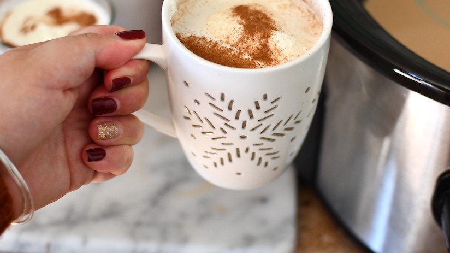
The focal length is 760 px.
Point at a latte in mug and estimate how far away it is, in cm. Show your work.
Position in the image: (246, 19)
Opposite edges: (175, 13), (322, 27)
Span in the image = sqrt((322 - 175)^2 + (27 - 13)^2) = 148 px
True span: about 7.9 cm
Distance = focal length * true span / span in the image = 760 * 7.9 / 148 = 40.6 cm
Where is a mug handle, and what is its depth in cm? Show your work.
Position in the image: (146, 115)
Opposite edges: (152, 43), (159, 131)
Span in the image = sqrt((159 - 152)^2 + (131 - 43)^2) = 88 px
True span: about 5.0 cm
Distance = focal length * true span / span in the image = 760 * 5.0 / 88 = 43.2 cm
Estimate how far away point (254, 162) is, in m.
0.418
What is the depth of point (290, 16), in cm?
41.5
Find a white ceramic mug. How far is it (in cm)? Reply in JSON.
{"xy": [236, 97], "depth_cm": 37.3}
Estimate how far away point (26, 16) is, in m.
0.555
